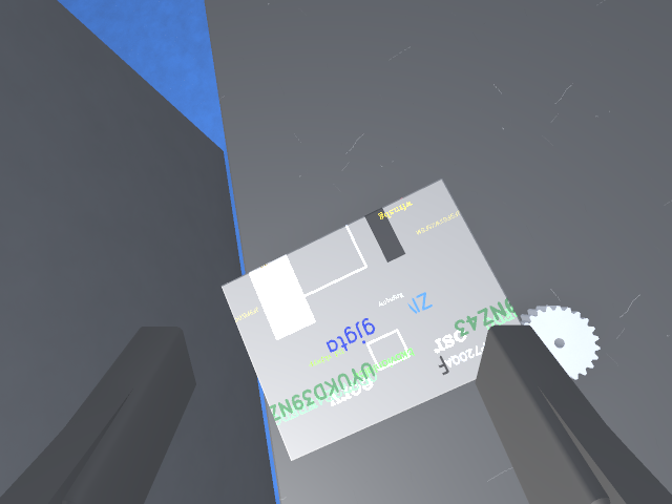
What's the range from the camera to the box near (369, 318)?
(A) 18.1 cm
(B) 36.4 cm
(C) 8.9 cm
(A) 18.1 cm
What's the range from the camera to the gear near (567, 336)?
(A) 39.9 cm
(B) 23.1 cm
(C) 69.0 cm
(B) 23.1 cm
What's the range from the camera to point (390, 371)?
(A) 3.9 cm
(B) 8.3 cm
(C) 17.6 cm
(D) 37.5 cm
(C) 17.6 cm
